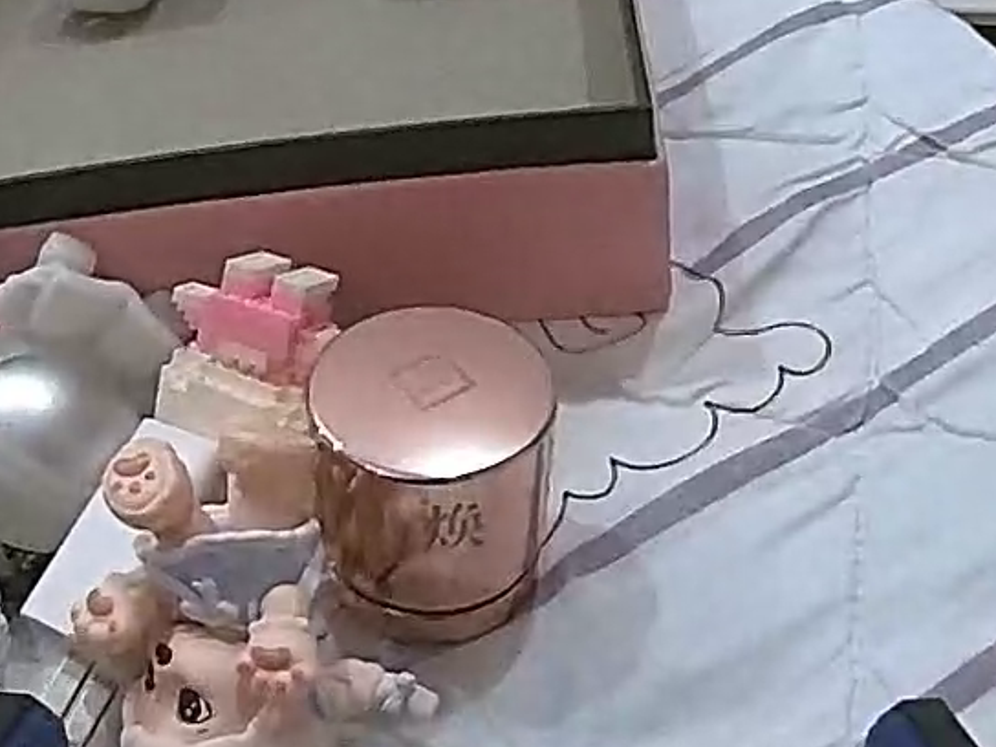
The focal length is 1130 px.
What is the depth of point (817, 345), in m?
0.26
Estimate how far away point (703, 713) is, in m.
0.21
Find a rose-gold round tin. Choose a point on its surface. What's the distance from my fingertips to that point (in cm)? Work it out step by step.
Where the fingertips would meet: pixel (468, 723), depth ≈ 12.9 cm
Rose-gold round tin: pixel (423, 401), depth ≈ 20.2 cm
Forward = object depth − fingertip depth = 20.2 − 12.9 = 7.3 cm
Right of the fingertips ≈ -0.7 cm
Down from the fingertips ≈ -3.8 cm
Distance = √(forward² + right² + down²) = √(7.3² + (-0.7)² + (-3.8)²) = 8.3 cm
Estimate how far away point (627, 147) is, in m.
0.24
